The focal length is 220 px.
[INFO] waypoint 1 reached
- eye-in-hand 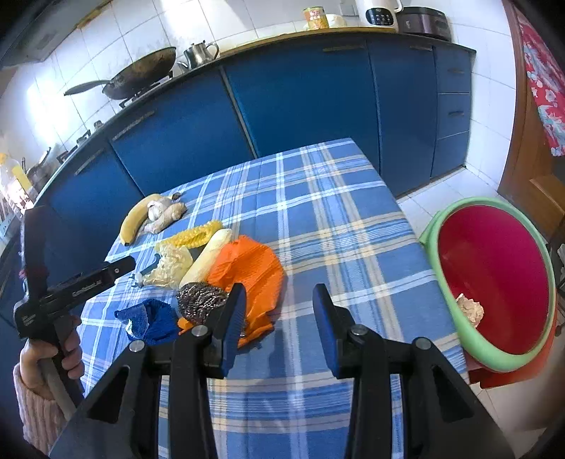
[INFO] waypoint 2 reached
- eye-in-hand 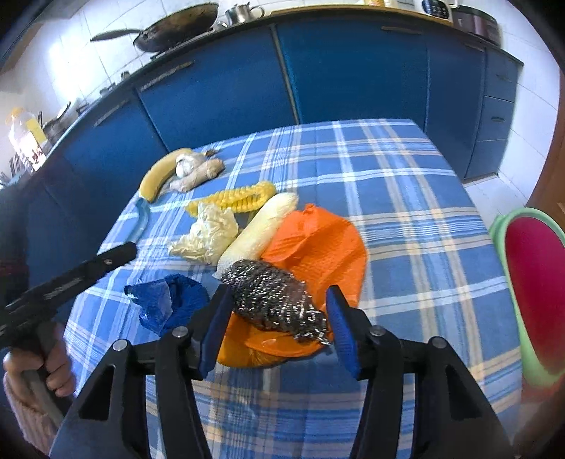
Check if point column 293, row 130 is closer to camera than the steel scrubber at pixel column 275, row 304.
Nope
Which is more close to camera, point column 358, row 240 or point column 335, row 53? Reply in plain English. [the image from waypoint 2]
point column 358, row 240
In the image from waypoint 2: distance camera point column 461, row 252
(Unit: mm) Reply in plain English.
It's 143 mm away.
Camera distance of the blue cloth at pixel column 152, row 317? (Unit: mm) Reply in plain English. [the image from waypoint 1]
Looks like 188 mm.
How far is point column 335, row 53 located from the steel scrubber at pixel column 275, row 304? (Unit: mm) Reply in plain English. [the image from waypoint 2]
I get 592 mm.
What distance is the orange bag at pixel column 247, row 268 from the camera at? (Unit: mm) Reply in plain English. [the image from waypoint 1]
Roughly 202 mm from the viewpoint.
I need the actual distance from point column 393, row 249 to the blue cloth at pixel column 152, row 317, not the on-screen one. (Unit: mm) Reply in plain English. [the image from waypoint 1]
Around 262 mm, point to point.
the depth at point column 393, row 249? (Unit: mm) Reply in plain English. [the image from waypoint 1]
Its depth is about 200 mm.
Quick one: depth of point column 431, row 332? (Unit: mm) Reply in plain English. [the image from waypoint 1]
Looks like 134 mm.
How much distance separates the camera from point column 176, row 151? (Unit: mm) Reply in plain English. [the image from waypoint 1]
Close to 543 mm.
